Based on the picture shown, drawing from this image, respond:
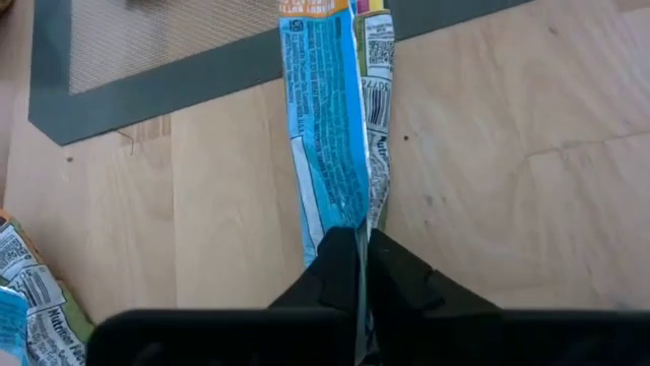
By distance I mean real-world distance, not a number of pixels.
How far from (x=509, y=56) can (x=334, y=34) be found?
65mm

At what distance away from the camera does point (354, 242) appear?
9.2 centimetres

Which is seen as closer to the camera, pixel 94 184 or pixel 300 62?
pixel 300 62

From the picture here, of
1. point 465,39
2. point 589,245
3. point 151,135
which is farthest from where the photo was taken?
point 151,135

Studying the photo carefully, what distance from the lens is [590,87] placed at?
112 mm

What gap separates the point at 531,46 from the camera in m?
0.119

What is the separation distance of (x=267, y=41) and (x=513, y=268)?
0.434ft

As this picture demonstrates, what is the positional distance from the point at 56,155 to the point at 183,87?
73 millimetres

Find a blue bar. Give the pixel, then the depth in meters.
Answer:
[330, 133], 0.107 meters

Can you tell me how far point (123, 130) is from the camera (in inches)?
6.05

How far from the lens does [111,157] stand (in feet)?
0.497

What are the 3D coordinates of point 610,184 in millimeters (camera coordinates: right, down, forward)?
(90, -1, 104)

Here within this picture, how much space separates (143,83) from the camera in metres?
0.157

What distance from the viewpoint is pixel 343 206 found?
4.06 inches

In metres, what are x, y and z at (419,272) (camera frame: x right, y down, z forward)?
(0.020, 0.019, 0.071)

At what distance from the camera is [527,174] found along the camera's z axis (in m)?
0.110

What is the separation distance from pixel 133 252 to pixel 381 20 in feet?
0.439

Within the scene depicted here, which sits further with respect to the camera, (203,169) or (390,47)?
(203,169)
